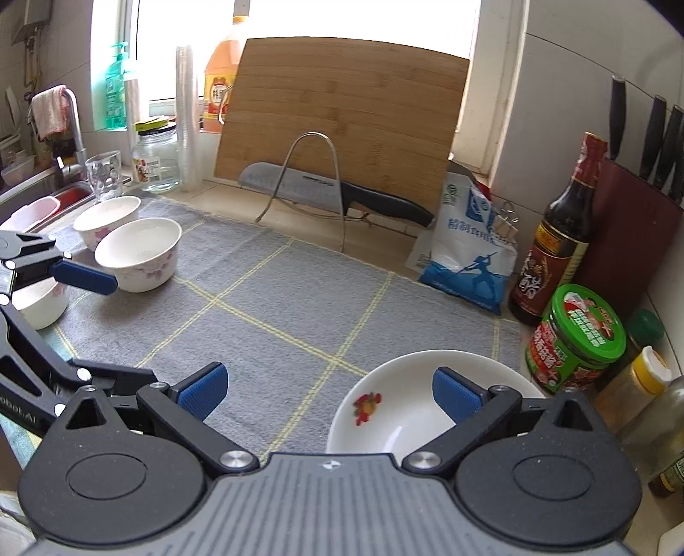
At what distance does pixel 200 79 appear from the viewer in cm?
50.7

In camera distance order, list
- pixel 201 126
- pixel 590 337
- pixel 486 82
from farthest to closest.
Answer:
1. pixel 201 126
2. pixel 486 82
3. pixel 590 337

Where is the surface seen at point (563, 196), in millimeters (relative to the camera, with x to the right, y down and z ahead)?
(261, -108, 275)

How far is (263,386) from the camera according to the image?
0.260 meters

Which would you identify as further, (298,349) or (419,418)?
(298,349)

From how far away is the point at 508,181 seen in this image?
381 mm

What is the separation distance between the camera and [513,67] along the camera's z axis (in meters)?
0.347

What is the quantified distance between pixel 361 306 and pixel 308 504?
31.5 cm

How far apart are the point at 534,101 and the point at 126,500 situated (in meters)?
0.492

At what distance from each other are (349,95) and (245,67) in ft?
0.637

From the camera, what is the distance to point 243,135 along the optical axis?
0.450m

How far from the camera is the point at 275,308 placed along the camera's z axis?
0.337 meters

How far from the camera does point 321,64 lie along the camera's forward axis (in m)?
0.379

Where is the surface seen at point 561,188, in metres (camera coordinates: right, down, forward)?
(0.322, -0.146, 0.342)

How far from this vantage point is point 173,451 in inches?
2.06

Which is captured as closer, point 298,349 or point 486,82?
point 298,349

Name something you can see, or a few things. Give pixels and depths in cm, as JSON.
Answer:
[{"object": "top plate", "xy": [368, 404], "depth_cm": 21.9}]

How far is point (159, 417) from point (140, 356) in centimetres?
24.3
